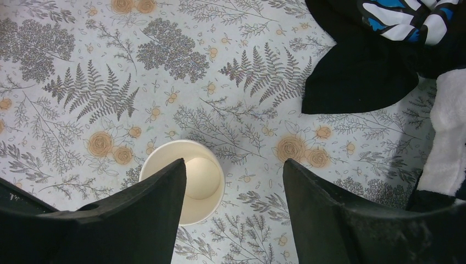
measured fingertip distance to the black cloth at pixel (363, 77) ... 29.4 cm
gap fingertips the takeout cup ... 13.7 cm
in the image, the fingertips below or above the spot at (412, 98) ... below
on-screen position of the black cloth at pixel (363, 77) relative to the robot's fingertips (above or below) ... above
